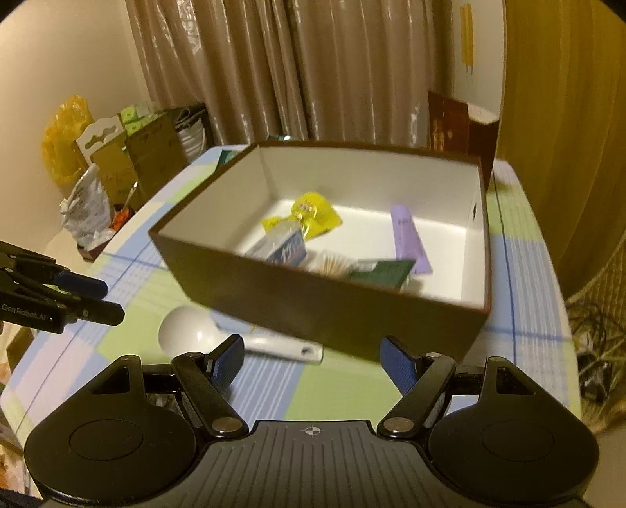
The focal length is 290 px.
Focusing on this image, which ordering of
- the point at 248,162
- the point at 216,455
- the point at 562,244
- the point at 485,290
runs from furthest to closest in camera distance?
the point at 562,244
the point at 248,162
the point at 485,290
the point at 216,455

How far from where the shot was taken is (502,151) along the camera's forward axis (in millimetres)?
515

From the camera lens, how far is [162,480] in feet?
0.120

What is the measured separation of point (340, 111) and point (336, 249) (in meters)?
1.275

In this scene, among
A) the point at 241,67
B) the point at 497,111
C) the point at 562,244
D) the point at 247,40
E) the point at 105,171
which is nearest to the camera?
the point at 497,111

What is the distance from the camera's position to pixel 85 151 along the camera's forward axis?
1046 millimetres

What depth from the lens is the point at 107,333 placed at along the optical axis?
0.342 m

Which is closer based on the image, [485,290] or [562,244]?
[485,290]

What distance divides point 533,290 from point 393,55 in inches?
48.95

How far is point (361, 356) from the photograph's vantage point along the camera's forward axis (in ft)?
0.904

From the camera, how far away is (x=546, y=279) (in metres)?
0.304

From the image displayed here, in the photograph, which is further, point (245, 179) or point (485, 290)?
point (245, 179)

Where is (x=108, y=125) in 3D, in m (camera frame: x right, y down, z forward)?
(-1.107, -0.782, 1.152)

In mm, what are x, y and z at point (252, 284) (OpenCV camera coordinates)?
(-55, 13, 261)

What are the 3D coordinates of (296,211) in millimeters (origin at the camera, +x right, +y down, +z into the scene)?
(-25, -88, 439)

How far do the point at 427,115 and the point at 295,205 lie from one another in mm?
1140

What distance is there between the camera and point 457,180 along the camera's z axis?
0.340 meters

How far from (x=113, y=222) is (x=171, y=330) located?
102.7 centimetres

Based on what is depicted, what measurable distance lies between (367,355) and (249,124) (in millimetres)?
1571

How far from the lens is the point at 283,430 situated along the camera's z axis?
0.055 m

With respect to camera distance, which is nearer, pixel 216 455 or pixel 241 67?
pixel 216 455

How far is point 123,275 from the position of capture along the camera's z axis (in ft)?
1.405

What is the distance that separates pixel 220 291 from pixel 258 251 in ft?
0.209
